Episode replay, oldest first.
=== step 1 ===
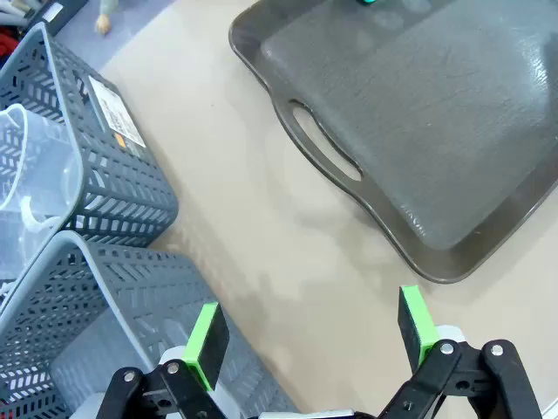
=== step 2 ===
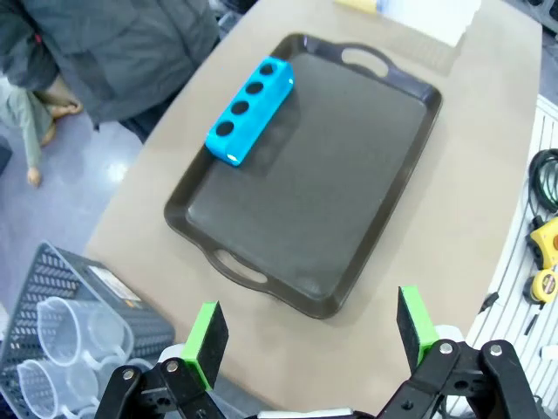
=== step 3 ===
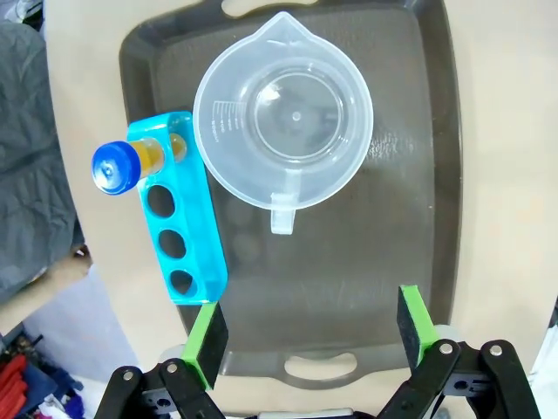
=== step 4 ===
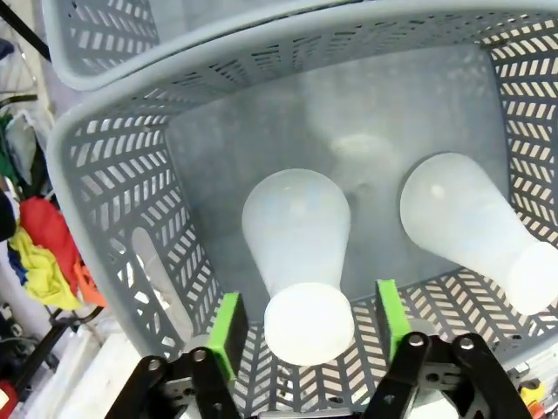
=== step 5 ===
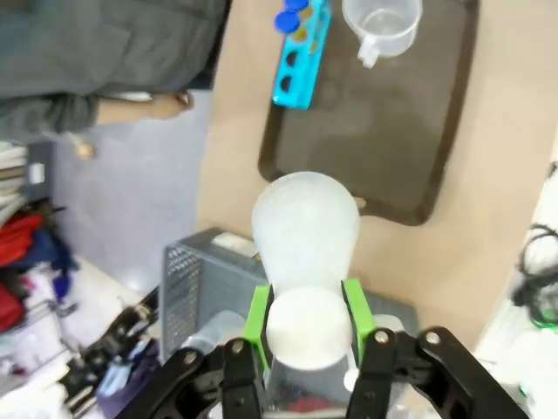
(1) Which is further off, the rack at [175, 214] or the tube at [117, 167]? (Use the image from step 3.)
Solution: rack
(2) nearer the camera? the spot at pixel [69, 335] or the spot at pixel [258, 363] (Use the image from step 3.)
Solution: spot at pixel [258, 363]
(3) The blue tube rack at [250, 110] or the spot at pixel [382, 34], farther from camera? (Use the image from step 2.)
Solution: spot at pixel [382, 34]
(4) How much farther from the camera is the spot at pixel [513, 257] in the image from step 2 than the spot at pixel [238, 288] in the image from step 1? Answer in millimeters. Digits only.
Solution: 234
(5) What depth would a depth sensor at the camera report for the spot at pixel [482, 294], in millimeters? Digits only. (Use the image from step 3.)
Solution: 303
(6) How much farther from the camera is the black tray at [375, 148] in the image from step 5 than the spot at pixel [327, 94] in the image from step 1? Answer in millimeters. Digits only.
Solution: 215
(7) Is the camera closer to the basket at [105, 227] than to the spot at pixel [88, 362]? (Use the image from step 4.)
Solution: yes
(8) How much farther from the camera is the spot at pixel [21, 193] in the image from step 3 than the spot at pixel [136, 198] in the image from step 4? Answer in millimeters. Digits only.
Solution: 134
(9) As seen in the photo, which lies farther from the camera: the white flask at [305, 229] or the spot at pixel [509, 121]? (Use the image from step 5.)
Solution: spot at pixel [509, 121]
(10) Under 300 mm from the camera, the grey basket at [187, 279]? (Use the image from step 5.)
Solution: no
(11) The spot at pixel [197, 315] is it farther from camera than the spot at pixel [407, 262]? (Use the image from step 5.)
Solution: yes
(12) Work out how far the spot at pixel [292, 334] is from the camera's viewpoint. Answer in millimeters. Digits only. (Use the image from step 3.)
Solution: 343
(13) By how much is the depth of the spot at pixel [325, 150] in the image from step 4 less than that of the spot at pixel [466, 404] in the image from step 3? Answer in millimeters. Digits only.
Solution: 133
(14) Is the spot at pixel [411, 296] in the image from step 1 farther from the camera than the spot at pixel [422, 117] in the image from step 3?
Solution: no
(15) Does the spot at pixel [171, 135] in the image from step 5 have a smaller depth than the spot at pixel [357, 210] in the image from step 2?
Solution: no
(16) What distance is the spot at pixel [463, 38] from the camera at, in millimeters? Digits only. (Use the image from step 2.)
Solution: 477
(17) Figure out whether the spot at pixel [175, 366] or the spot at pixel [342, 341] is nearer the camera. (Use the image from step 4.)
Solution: spot at pixel [175, 366]
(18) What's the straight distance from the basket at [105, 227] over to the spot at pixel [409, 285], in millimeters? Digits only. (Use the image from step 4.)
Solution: 253
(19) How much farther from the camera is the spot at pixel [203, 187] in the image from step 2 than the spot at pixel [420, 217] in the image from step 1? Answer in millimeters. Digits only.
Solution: 249
